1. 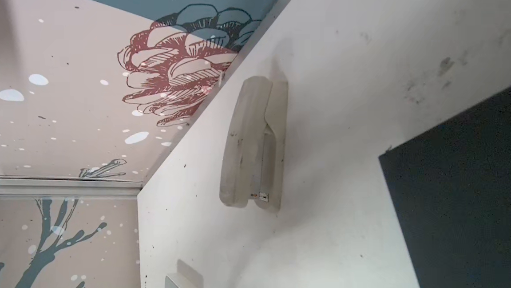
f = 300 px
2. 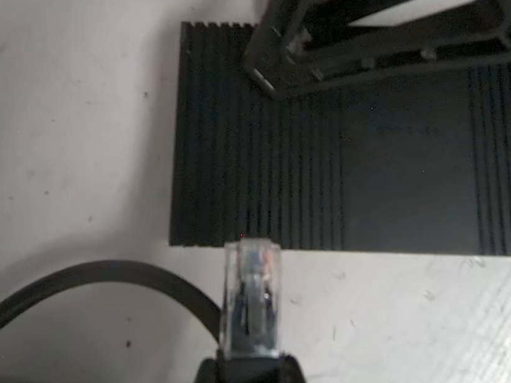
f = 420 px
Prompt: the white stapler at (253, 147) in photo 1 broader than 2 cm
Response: Yep.

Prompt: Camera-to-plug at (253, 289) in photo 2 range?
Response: Its depth is about 8.8 cm.

